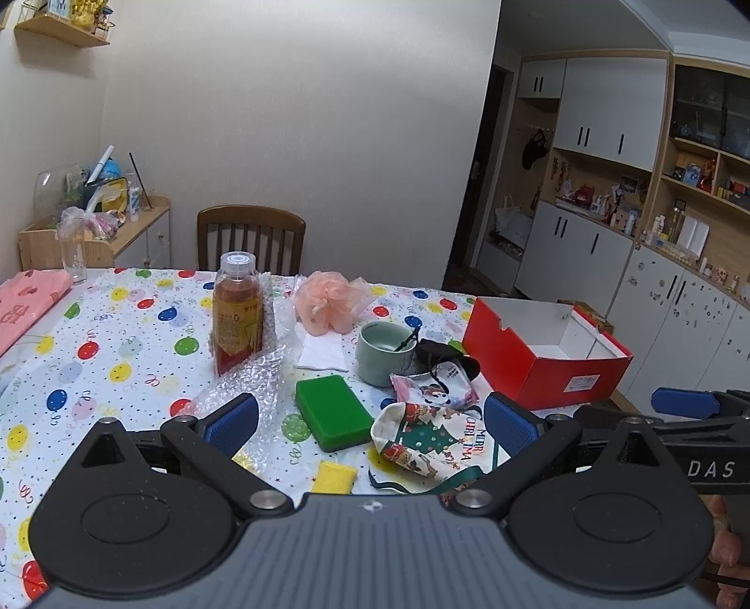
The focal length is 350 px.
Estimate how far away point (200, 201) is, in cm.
120.0
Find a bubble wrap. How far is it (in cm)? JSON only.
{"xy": [264, 375], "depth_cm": 40.0}
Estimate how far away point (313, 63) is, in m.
1.057
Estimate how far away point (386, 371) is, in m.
0.485
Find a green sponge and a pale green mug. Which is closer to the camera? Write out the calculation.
Green sponge: pixel (334, 415), depth ≈ 40.1 cm
Pale green mug: pixel (378, 360), depth ≈ 47.7 cm
Comparison: 40.1 < 47.7
Closer: green sponge
